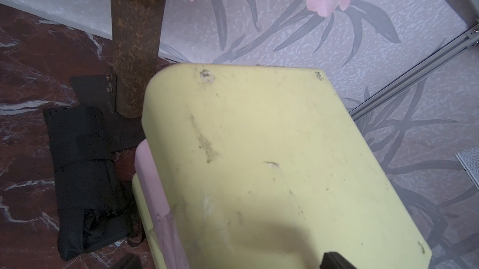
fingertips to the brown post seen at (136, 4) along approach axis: 15.9 cm
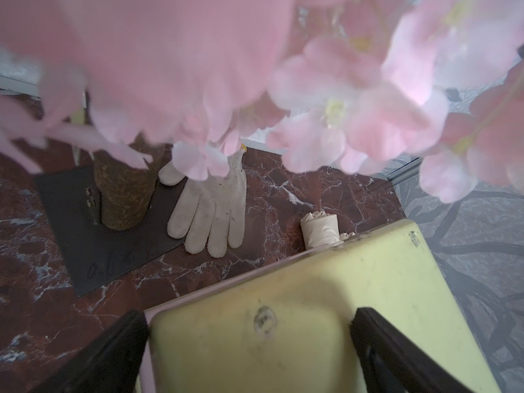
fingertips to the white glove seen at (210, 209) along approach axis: 23.6 cm
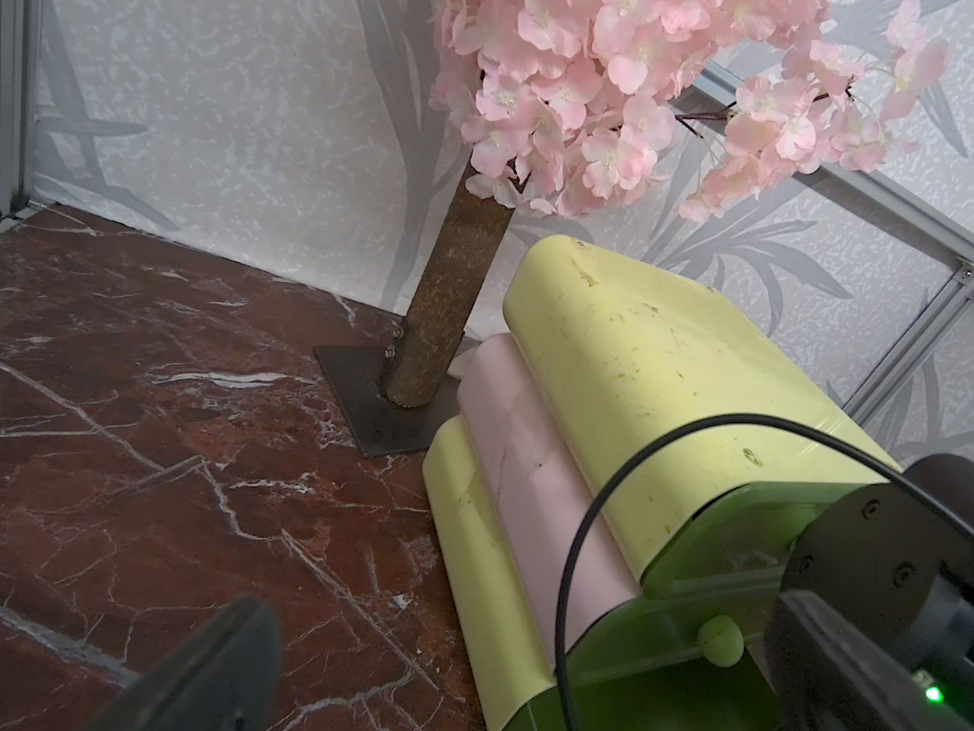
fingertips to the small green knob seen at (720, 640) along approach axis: 11.5 cm
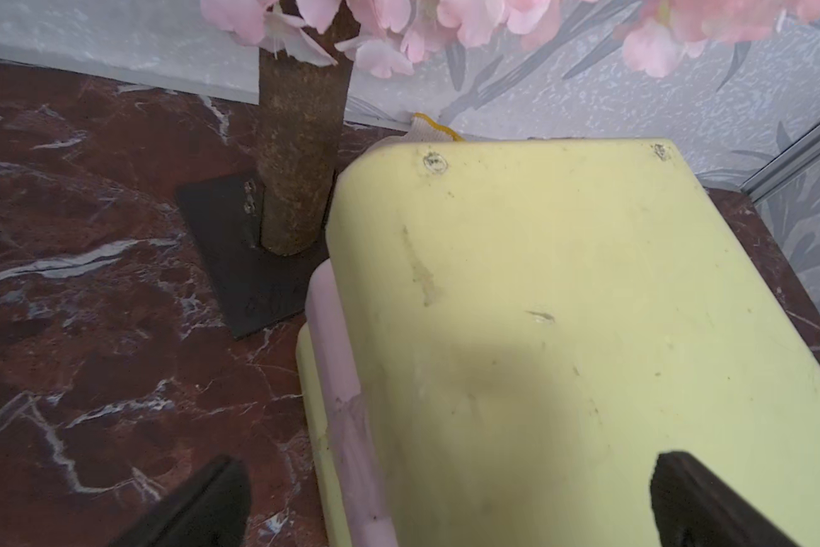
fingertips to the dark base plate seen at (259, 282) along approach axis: 23.0 cm
